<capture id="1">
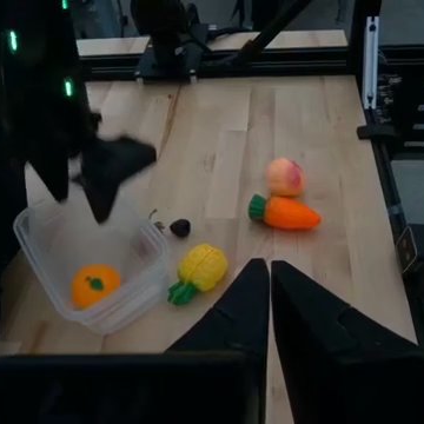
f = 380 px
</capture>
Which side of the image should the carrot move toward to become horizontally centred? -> Left.
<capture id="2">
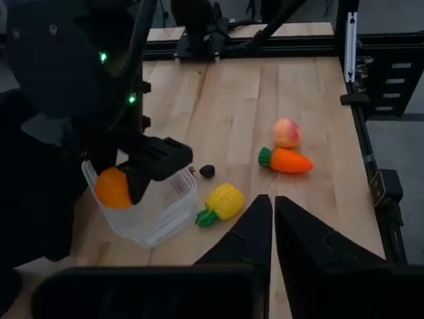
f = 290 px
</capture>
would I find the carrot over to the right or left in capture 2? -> Right.
